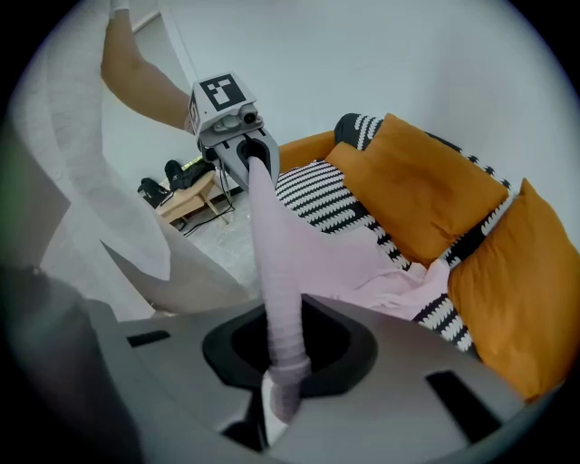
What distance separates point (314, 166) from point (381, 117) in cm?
approximately 51.5 cm
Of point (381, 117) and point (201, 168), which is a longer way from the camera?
point (201, 168)
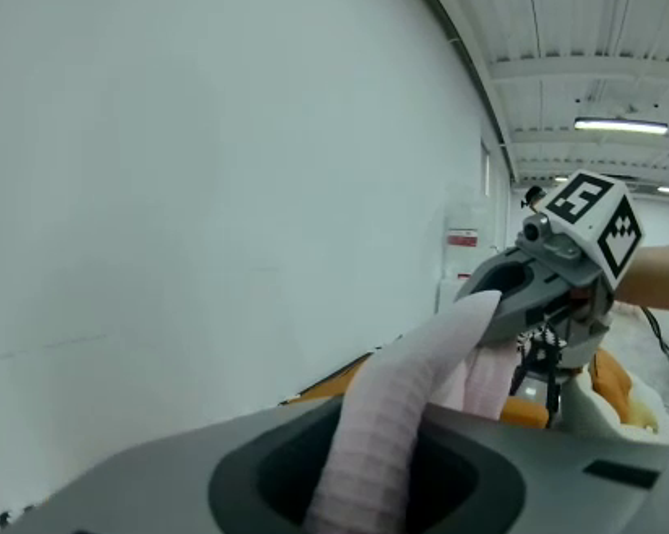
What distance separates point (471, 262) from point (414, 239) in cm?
approximately 48.6 cm
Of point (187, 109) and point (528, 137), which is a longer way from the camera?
point (528, 137)
